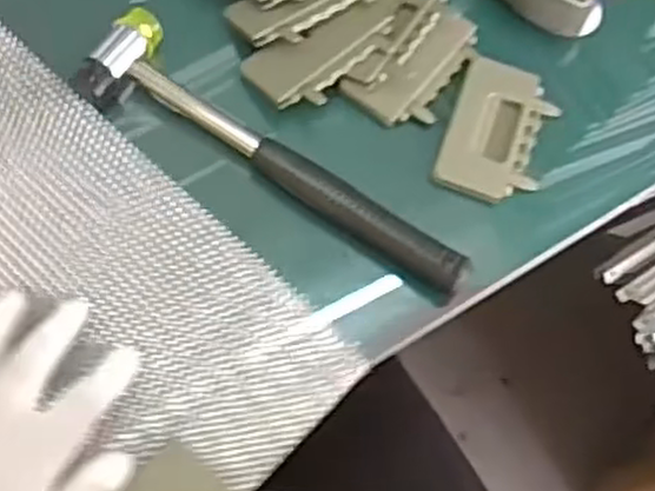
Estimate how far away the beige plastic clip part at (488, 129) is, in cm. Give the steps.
Edge pixels: (522, 70), (478, 199)
Actual size ≈ 7.9 cm
Size in the image = √((522 - 478)² + (199 - 70)²) = 136 px
Focal length ≈ 850 px
Distance from the camera = focal length × actual size / size in the image = 850 × 7.9 / 136 = 49.4 cm
